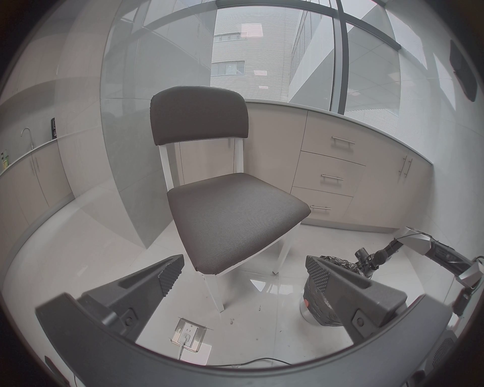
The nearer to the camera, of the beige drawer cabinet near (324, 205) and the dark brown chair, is the dark brown chair.
